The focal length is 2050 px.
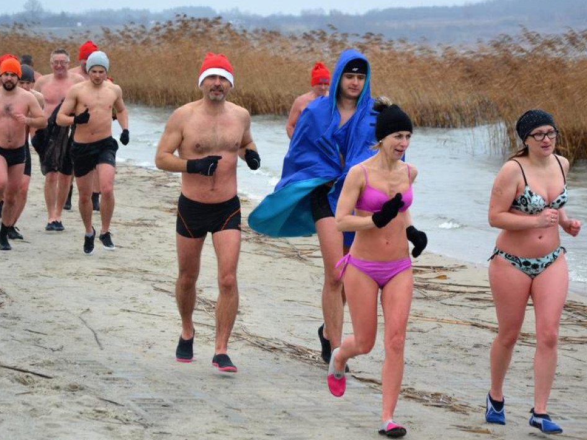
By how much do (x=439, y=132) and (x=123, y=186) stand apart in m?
19.2

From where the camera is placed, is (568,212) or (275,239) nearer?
(275,239)

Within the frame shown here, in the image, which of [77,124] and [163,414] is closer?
[163,414]

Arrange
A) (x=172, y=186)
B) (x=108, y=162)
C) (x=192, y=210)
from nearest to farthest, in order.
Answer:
(x=192, y=210)
(x=108, y=162)
(x=172, y=186)

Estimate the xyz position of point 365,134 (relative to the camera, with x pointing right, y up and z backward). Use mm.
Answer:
(478, 565, -13603)

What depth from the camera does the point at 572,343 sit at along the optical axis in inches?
620

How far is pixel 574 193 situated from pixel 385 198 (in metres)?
25.2

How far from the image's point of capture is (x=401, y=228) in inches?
437

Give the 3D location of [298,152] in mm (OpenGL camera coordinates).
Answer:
(32, 462, -13978)

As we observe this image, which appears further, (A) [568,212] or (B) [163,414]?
(A) [568,212]

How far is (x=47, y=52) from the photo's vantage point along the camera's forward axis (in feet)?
226

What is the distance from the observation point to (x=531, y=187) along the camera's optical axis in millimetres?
11139

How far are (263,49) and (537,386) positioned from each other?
46375mm

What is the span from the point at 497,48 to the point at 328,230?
33641mm

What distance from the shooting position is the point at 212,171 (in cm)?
1287

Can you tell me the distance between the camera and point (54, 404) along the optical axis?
10414 millimetres

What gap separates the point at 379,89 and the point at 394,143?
3824 cm

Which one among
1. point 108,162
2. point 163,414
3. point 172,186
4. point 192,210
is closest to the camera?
point 163,414

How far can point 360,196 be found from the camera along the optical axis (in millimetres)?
11203

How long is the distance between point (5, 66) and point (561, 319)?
654cm

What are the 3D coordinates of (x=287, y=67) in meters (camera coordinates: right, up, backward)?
(-0.15, 4.00, -53.76)

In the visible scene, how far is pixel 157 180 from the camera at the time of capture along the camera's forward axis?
3373 cm

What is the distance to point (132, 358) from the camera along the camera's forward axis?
43.0 ft
